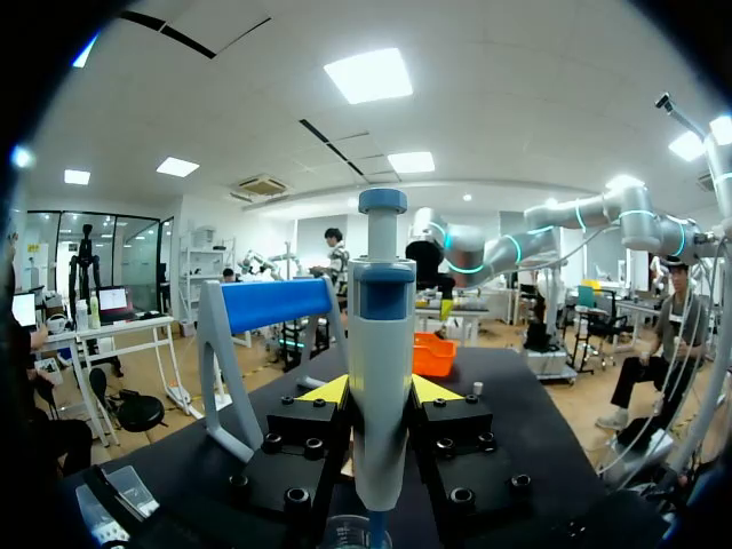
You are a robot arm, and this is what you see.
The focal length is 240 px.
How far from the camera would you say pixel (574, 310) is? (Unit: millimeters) 1875 mm
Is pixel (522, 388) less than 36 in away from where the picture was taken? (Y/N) Y
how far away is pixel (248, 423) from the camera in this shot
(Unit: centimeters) 24.3 cm
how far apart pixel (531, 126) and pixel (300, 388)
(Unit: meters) 2.963 m
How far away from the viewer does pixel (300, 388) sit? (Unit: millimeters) 538 mm
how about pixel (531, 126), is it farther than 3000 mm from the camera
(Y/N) N
